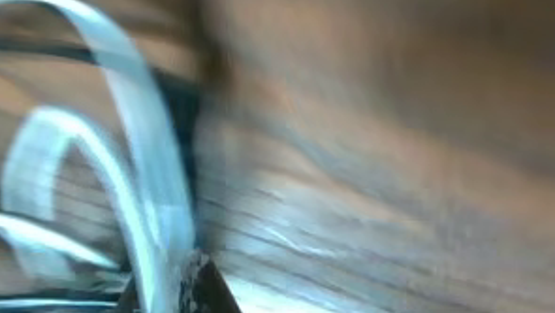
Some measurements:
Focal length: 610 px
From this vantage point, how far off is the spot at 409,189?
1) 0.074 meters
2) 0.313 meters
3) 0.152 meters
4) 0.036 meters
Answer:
3
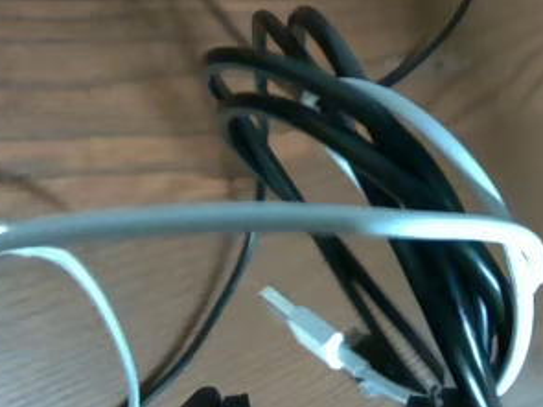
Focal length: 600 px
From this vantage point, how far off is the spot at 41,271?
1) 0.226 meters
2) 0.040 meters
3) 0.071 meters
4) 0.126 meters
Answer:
1
